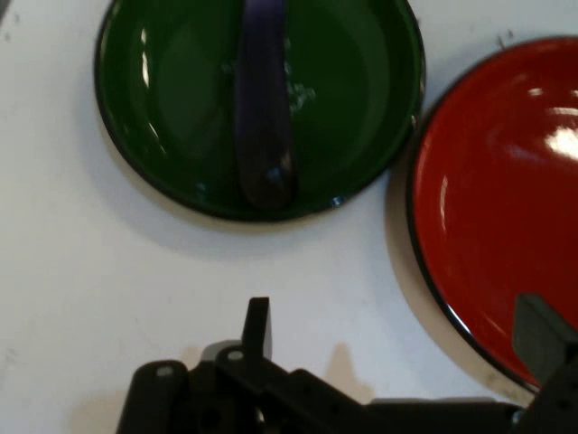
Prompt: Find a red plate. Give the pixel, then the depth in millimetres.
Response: (497,226), 371 mm

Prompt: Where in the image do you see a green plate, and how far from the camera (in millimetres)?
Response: (353,89), 396 mm

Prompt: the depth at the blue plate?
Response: blue plate not found

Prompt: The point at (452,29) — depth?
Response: 417 mm

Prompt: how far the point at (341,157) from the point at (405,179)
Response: 47 mm

